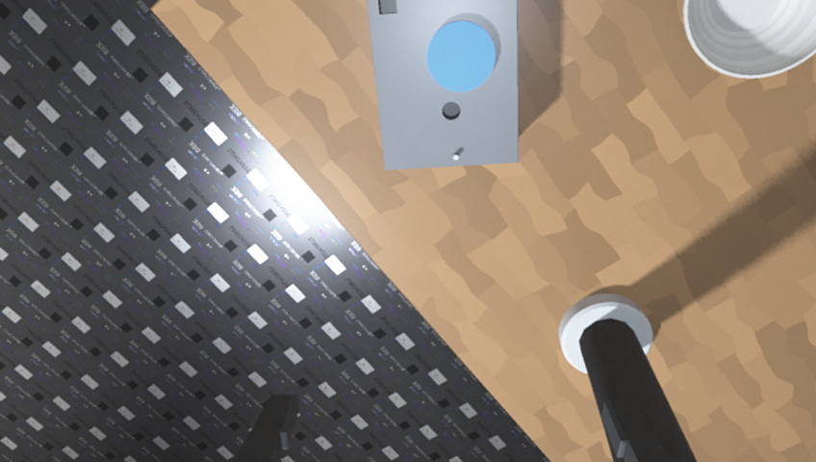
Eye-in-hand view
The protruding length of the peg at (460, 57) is 7 millimeters.
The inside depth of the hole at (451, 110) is 15 millimeters.
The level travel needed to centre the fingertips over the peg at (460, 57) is 50 millimeters.
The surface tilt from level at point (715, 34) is 38 degrees.
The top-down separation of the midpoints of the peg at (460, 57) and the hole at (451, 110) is 43 millimeters.
